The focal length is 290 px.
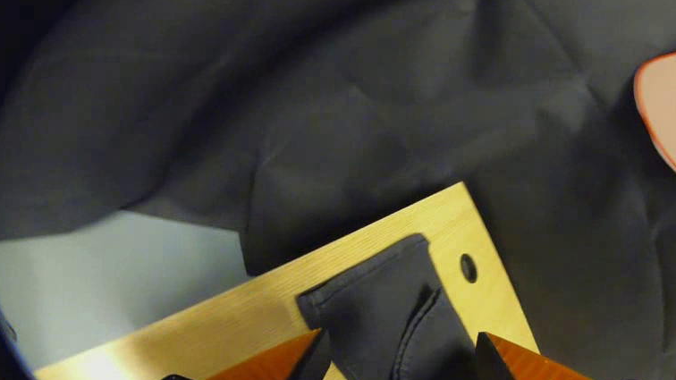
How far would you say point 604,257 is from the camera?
1.127 ft

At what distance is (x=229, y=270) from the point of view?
873 mm

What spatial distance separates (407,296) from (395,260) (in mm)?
53

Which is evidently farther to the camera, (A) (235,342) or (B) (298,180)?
(B) (298,180)

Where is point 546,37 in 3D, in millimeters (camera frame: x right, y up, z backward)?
(346, 339, -347)

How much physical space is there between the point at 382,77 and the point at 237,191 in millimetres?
505

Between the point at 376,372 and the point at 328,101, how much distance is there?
549 millimetres

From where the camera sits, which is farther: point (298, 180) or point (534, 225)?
point (298, 180)

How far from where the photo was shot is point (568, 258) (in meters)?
0.414

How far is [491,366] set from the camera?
91 mm

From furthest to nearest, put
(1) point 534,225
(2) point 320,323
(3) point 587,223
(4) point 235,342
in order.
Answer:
(1) point 534,225
(3) point 587,223
(2) point 320,323
(4) point 235,342

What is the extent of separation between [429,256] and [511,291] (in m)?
0.323

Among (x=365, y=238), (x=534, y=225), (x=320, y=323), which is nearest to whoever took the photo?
(x=320, y=323)

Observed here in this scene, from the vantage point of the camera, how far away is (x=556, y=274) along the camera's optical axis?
436mm

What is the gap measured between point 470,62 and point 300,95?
34.6cm

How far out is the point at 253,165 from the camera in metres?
0.704

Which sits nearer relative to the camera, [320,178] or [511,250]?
[511,250]

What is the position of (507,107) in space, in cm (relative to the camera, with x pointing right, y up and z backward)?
(32.0, 19.6, -47.1)

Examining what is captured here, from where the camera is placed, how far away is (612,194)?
333 mm

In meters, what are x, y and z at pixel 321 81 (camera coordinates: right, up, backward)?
(-0.044, 0.250, -0.549)

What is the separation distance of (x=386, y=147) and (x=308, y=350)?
1.824ft

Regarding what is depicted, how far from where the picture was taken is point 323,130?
621 mm

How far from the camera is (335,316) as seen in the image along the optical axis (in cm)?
24.7
